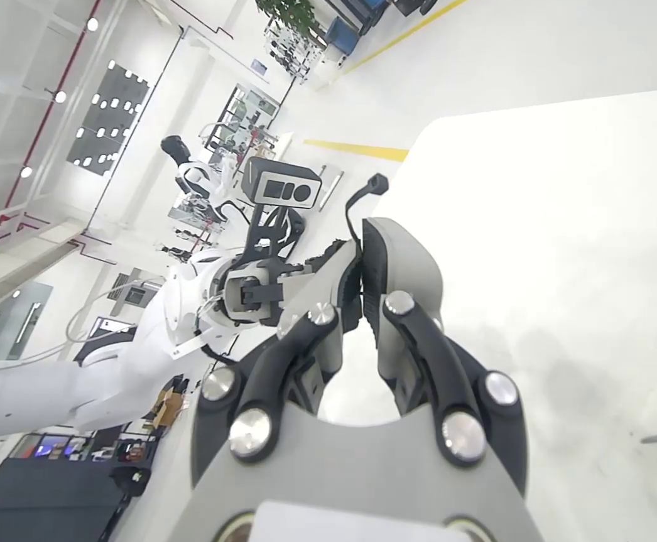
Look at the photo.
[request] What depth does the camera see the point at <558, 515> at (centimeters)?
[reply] ~22.2 centimeters
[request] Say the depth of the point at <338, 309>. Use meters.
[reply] ~0.091 meters
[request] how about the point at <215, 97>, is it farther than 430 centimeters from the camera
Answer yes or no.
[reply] yes
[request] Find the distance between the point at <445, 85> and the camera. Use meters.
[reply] ~1.794 meters
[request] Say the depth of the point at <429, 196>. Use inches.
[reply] ~19.0 inches
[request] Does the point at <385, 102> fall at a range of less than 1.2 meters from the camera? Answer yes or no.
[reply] no
